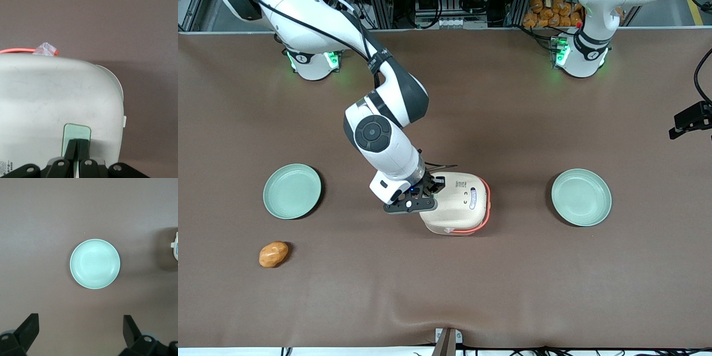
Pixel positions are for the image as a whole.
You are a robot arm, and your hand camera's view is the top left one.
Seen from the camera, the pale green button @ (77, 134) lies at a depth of 15.9 cm.
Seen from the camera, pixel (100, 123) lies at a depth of 15.7 cm.
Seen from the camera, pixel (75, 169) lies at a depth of 13.2 cm.
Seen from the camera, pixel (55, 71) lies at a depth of 16.4 cm.
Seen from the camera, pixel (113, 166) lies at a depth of 10.6 cm.
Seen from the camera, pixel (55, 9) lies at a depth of 33.5 cm.
